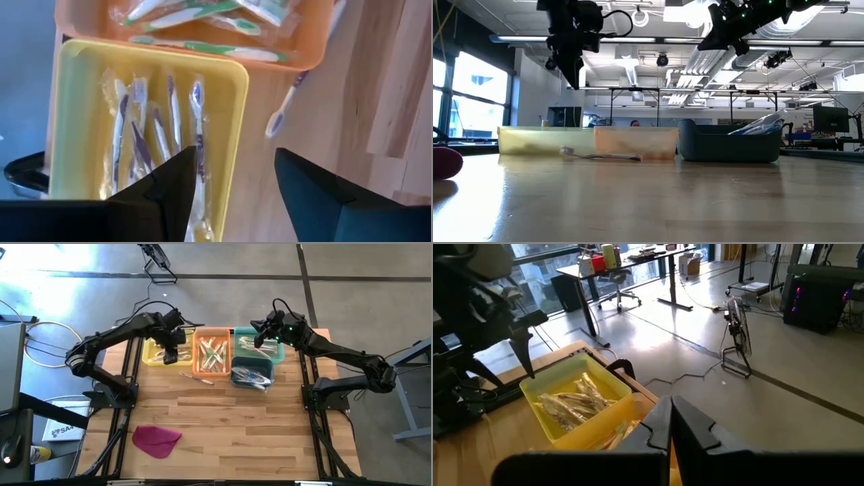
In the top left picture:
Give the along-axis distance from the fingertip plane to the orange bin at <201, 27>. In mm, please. Close to 178 millimetres.
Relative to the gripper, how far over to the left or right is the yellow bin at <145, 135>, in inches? Something like 3.8 inches to the left.
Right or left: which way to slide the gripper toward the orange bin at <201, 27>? Hmm, left.
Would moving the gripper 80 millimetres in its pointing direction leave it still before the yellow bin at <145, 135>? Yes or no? Yes.
